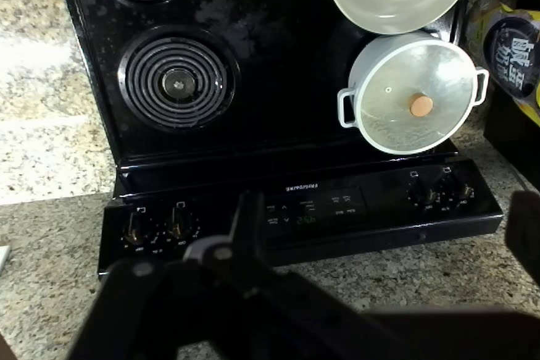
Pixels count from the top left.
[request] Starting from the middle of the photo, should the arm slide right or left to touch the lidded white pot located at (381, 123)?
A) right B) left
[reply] A
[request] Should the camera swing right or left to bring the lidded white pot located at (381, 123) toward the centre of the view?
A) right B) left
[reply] A
